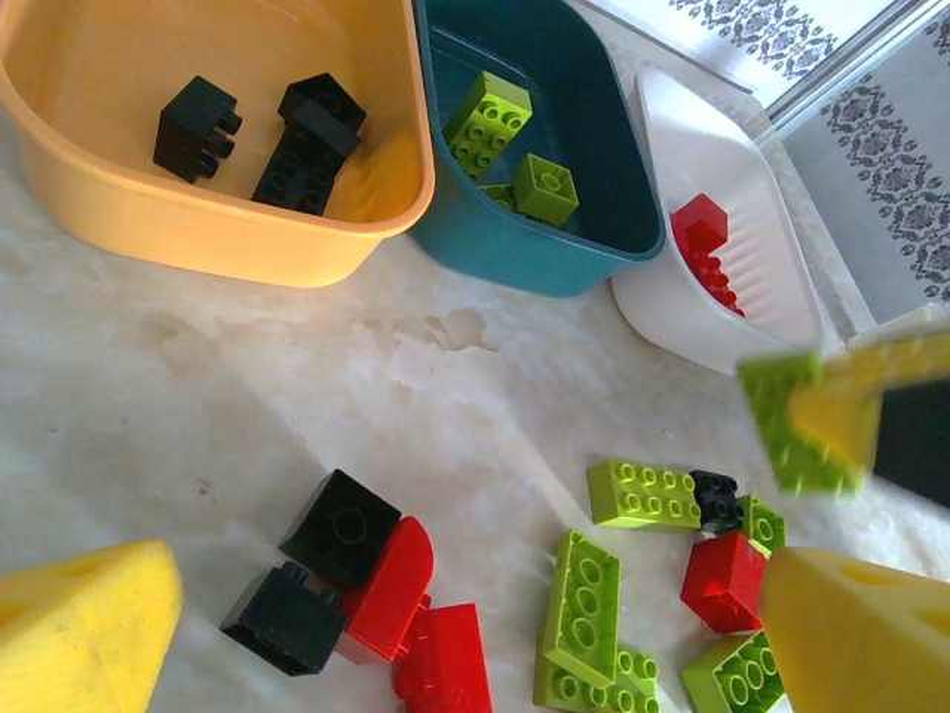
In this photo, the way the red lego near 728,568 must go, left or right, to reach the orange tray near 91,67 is left.
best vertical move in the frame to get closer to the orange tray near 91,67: up
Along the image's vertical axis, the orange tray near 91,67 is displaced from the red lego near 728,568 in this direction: up.
